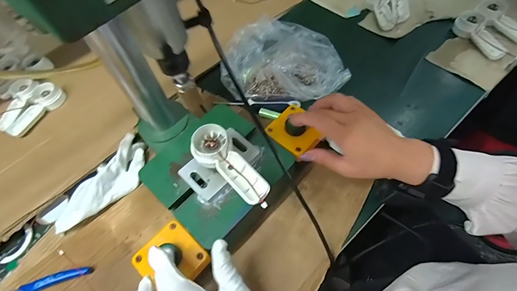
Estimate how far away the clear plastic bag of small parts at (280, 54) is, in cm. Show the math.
Endpoints: (231, 69), (348, 69)
Physical size ~ 20.9 cm
Size in the image = 348 - 231 = 117 px
Focal length ~ 290 px
Distance = focal length * physical size / size in the image = 290 * 20.9 / 117 = 51.8 cm
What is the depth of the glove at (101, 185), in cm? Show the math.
Endpoints: (143, 142), (58, 234)
Physical size ~ 18.8 cm
Size in the image = sqrt((143 - 58)**2 + (234 - 142)**2) = 125 px
Distance = focal length * physical size / size in the image = 290 * 18.8 / 125 = 43.6 cm
